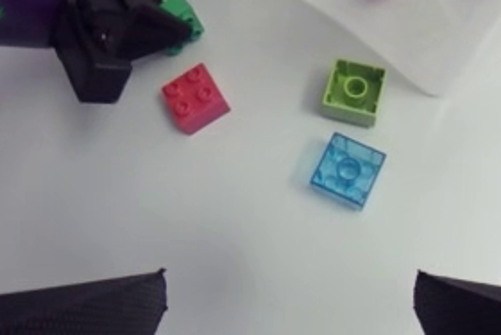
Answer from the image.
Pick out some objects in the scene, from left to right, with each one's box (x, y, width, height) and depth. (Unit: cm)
1. pink toy brick: [163, 64, 68, 70]; 24.0 cm
2. translucent blue toy brick: [311, 133, 75, 77]; 22.0 cm
3. lime green toy brick: [320, 59, 66, 68]; 23.8 cm

